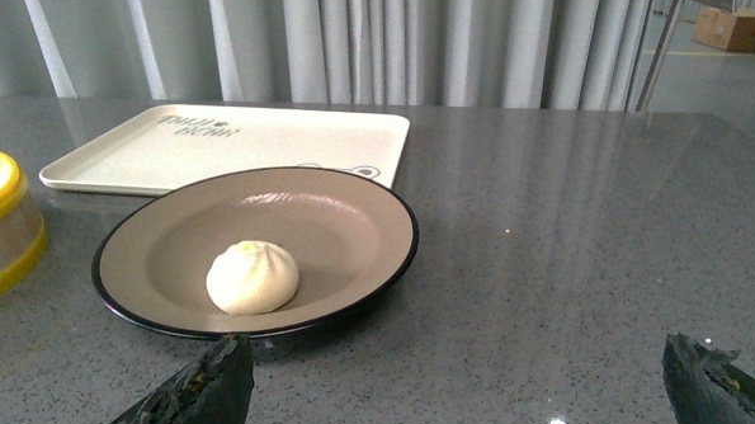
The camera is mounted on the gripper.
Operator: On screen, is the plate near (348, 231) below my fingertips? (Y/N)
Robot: N
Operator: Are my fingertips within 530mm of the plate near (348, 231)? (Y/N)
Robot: Y
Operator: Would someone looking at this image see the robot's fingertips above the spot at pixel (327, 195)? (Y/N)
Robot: N
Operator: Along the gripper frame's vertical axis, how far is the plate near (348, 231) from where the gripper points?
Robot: down: 135mm
